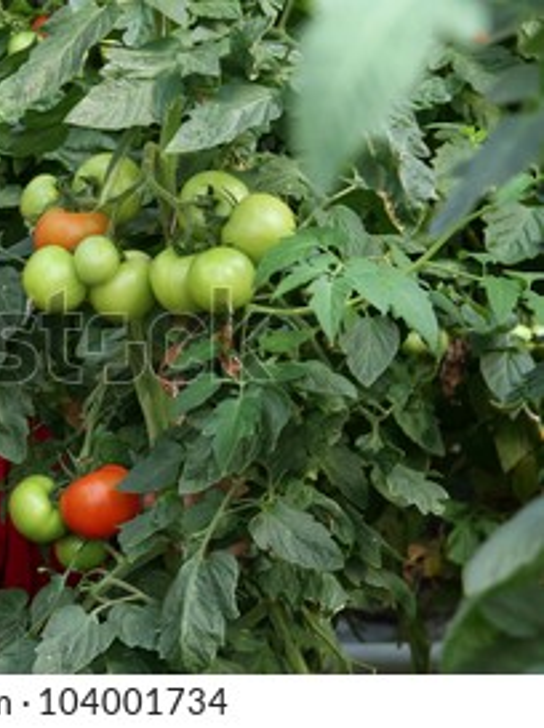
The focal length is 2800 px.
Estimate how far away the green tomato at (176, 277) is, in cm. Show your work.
Opposite edges: (171, 248), (171, 313)
True size ≈ 4.0 cm
Apparent size = 313 - 248 = 65 px
Distance from the camera = focal length × true size / apparent size = 2800 × 4.0 / 65 = 172.3 cm
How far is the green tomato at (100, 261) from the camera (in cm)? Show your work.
Opposite edges: (96, 235), (96, 286)
True size ≈ 3.1 cm
Apparent size = 286 - 235 = 51 px
Distance from the camera = focal length × true size / apparent size = 2800 × 3.1 / 51 = 170.2 cm
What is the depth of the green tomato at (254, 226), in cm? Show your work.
Opposite edges: (235, 205), (294, 235)
True size ≈ 4.0 cm
Apparent size = √((294 - 235)² + (235 - 205)²) = 66 px
Distance from the camera = focal length × true size / apparent size = 2800 × 4.0 / 66 = 169.7 cm
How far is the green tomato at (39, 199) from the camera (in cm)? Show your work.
Opposite edges: (20, 213), (57, 178)
True size ≈ 3.4 cm
Apparent size = √((57 - 20)² + (213 - 178)²) = 51 px
Distance from the camera = focal length × true size / apparent size = 2800 × 3.4 / 51 = 186.7 cm
